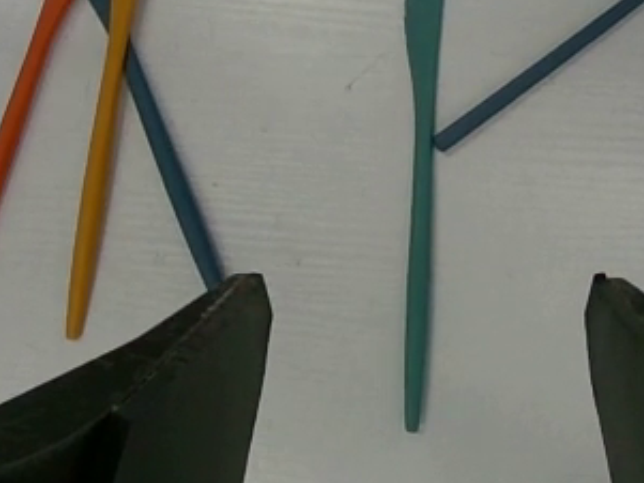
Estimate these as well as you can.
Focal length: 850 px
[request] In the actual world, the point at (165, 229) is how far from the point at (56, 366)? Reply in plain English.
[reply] Best guess: 68 mm.
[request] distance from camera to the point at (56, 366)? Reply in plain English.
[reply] 342 mm, roughly.
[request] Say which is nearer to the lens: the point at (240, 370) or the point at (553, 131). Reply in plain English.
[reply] I'd say the point at (240, 370).
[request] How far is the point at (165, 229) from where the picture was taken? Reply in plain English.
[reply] It's about 331 mm away.
